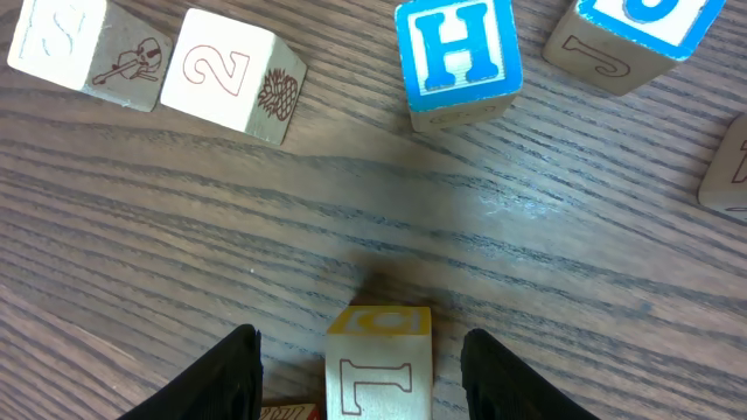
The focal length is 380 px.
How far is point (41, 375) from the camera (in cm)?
15.9
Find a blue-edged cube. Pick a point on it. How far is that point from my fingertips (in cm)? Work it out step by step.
Where the fingertips would meet: at (369, 347), depth ≈ 9.5 cm
Blue-edged cube: at (455, 33), depth ≈ 9.9 cm
Ahead = object depth - fingertip depth = 9.9 - 9.5 = 0.4 cm
Right of the fingertips ≈ 2.3 cm
Down from the fingertips ≈ -8.1 cm
Distance = √(ahead² + right² + down²) = √(0.4² + 2.3² + (-8.1)²) = 8.4 cm
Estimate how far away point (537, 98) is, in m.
0.125
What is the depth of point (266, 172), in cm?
14.1
